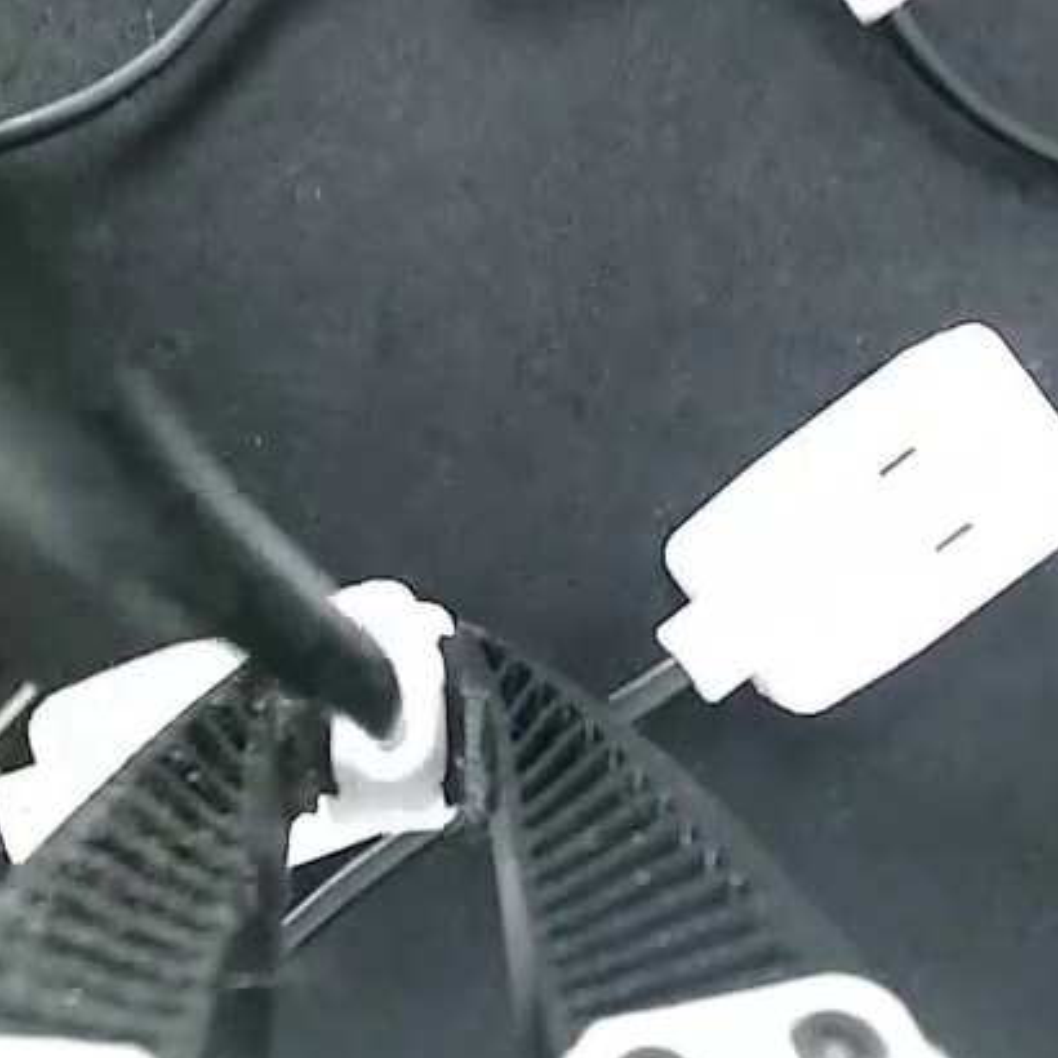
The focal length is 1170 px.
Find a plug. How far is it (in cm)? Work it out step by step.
Pixel: (940, 481)
Edges: (684, 669), (1045, 403)
Span in pixels = √((1045 - 684)² + (669 - 403)²) = 448 px
Physical span ≈ 5.5 cm
Depth = focal length · physical span / span in pixels = 1170 · 5.5 / 448 = 14.4 cm
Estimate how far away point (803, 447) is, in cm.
14.8
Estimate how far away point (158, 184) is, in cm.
16.4
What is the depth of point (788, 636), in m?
0.146
